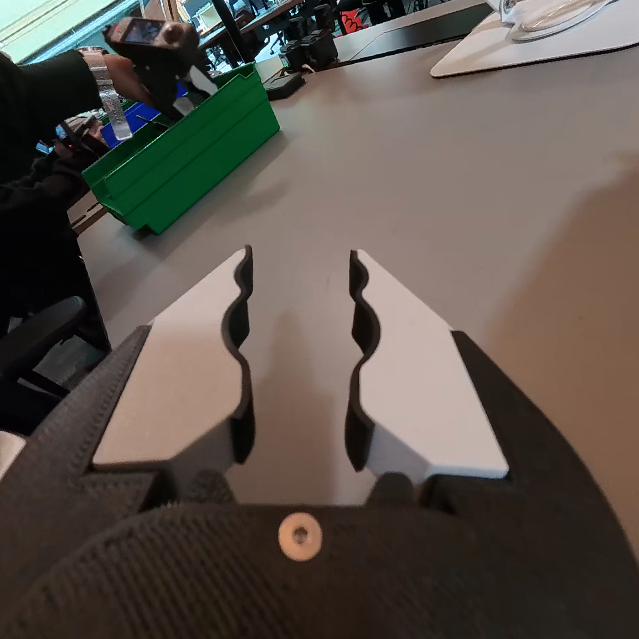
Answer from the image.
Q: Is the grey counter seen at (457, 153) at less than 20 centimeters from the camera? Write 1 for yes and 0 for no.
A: 0
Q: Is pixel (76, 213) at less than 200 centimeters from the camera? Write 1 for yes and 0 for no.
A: 1
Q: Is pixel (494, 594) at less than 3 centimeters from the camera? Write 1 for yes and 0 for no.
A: 0
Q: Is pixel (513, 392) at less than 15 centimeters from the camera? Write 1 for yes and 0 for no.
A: 1
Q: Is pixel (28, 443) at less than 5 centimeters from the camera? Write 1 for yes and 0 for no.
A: 0
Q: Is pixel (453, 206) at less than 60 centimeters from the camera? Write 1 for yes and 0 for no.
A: 1
